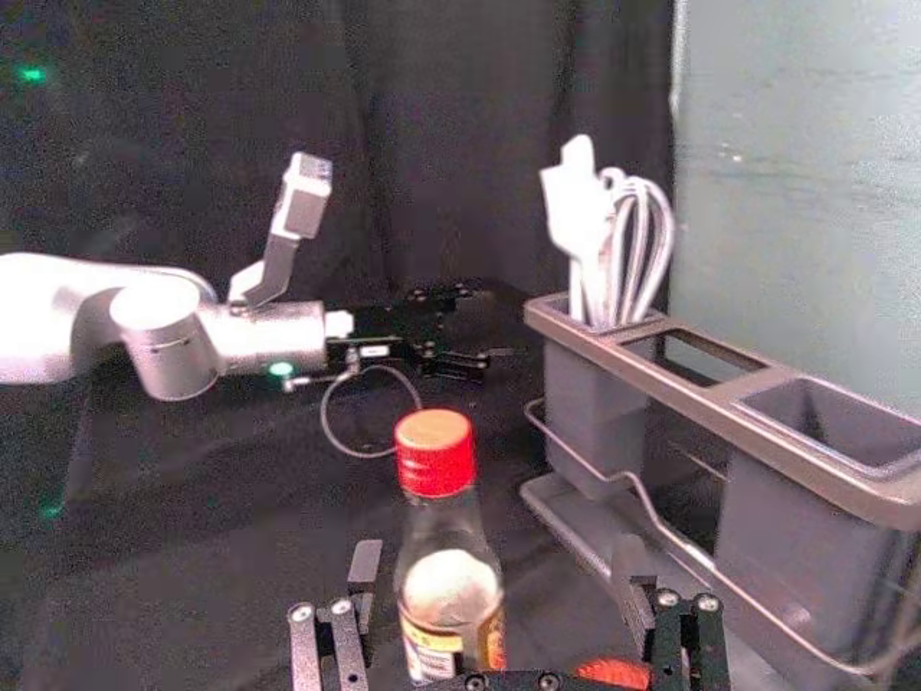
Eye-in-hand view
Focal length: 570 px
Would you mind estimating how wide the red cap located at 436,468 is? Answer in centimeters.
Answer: 2.8cm
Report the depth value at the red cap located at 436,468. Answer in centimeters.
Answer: 20.9cm
